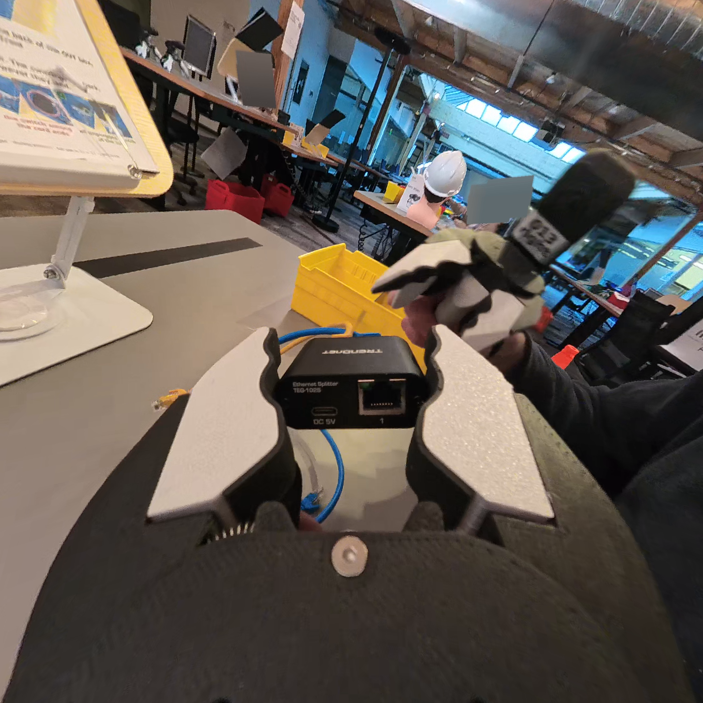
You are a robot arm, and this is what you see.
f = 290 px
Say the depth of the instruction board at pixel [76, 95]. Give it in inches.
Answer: 11.0 in
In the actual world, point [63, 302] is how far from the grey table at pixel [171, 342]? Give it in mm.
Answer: 127 mm
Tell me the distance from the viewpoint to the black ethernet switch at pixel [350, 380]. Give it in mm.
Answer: 99 mm
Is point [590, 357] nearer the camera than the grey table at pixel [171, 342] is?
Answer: no
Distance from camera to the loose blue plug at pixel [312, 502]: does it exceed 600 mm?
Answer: no
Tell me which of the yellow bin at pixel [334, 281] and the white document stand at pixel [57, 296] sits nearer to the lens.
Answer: the white document stand
